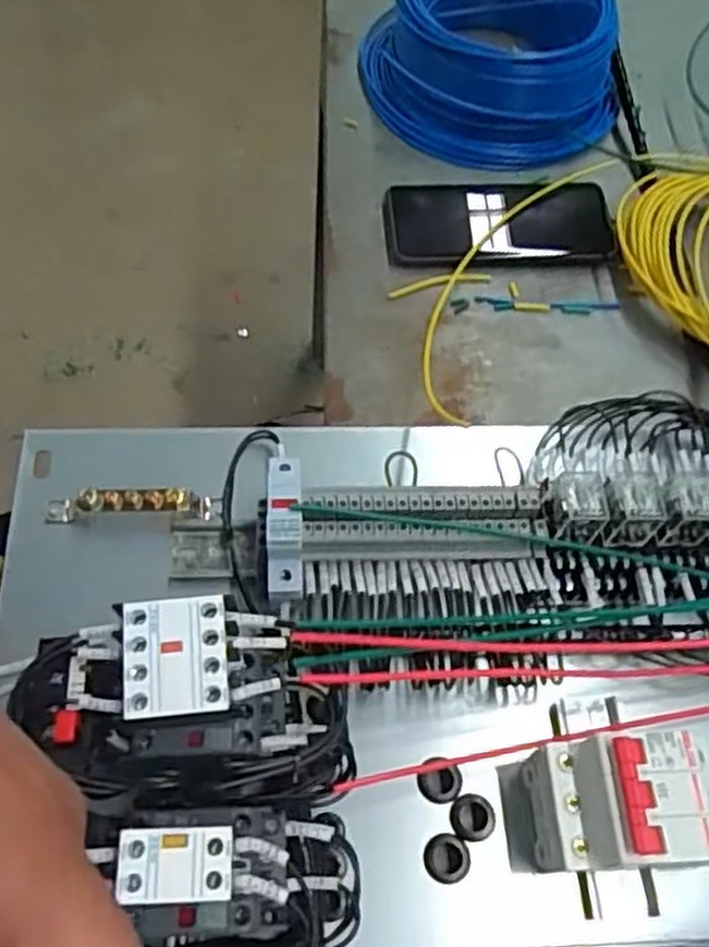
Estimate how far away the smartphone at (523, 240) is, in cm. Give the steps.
Edges: (383, 227), (611, 224)
Actual span parallel to the image plane ≈ 16.8 cm
Apparent span = √((611 − 383)² + (227 − 224)²) = 228 px
Focal length ≈ 800 px
Depth = focal length × actual span ÷ apparent span = 800 × 16.8 ÷ 228 = 58.9 cm
